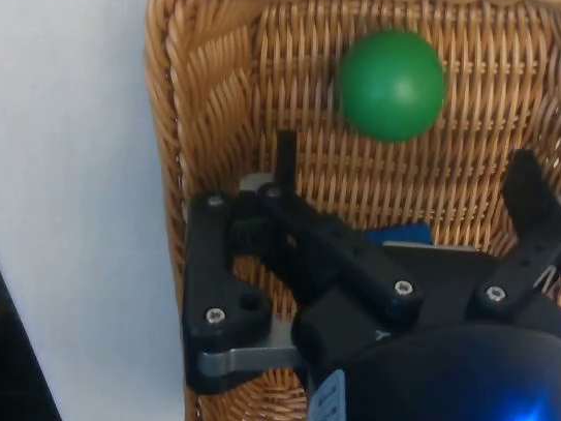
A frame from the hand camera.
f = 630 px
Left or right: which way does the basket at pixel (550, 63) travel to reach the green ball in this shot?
Left.
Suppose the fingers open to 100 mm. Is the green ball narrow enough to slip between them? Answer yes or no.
Yes.
